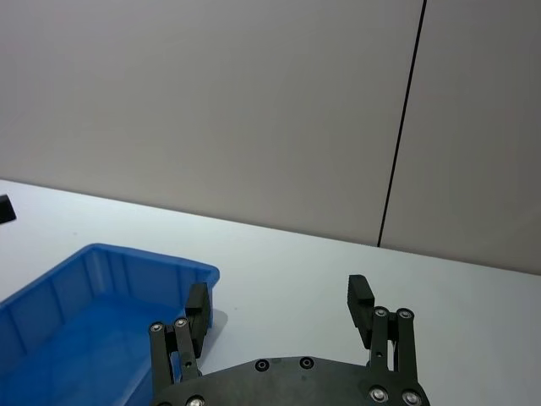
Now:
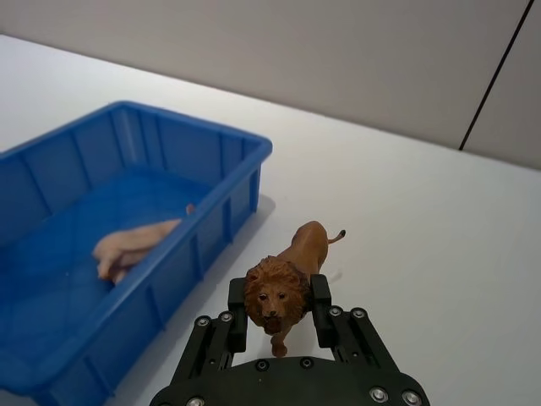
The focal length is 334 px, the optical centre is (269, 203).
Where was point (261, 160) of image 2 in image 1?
[212, 285]
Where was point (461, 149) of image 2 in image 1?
[378, 245]
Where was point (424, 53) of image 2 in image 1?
[335, 177]
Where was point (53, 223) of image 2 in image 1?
[29, 363]
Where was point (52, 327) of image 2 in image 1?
out of view
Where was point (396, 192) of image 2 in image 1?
[328, 292]
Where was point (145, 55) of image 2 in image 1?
[108, 186]
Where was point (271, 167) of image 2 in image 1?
[223, 282]
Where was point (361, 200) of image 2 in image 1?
[299, 303]
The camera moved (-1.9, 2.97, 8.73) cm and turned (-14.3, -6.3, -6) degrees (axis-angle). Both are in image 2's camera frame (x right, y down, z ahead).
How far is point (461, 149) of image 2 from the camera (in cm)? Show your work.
In image 1: (378, 245)
Lens distortion: small
Corrected for the turn = (378, 245) rotated by (14.3, 6.3, 6) degrees = (419, 175)
Parallax in x = 419 − 461 = -42 px
Pixels from centre = 419 − 269 = 150 px
Depth = (focal length × move right − pixels from centre × move ahead) ÷ parallax = (334 × (-1.9) − 150 × 8.73) ÷ (-42) = (-634.6 − 1309.5) ÷ (-42) = -1944.1 ÷ (-42) = 46.3 cm
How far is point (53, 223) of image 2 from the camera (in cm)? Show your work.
In image 1: (29, 363)
Lens distortion: small
Corrected for the turn = (29, 363) rotated by (14.3, 6.3, 6) degrees = (86, 243)
Parallax in x = 86 − 53 = 33 px
Pixels from centre = 86 − 269 = -183 px
Depth = (focal length × move right − pixels from centre × move ahead) ÷ parallax = (334 × (-1.9) − (-183) × 8.73) ÷ 33 = (-634.6 − (-1597.59)) ÷ 33 = 962.99 ÷ 33 = 29.2 cm
